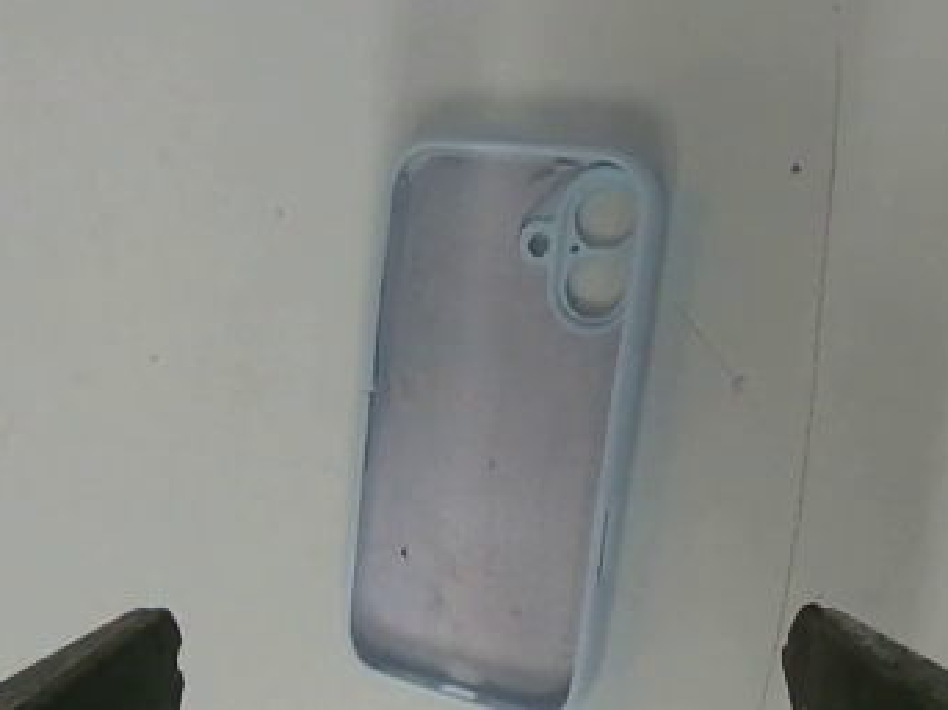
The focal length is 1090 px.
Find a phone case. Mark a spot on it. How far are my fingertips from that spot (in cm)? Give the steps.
Where the fingertips would meet: pixel (481, 630), depth ≈ 14.9 cm
Phone case: pixel (523, 250), depth ≈ 28.4 cm
Ahead = object depth − fingertip depth = 28.4 − 14.9 = 13.5 cm
Right of the fingertips ≈ 1.0 cm
Down from the fingertips ≈ -8.5 cm
Total distance = √(ahead² + right² + down²) = √(13.5² + 1.0² + (-8.5)²) = 16.0 cm
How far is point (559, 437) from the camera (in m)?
0.29
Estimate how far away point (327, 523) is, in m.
0.33
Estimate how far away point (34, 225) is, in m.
0.36
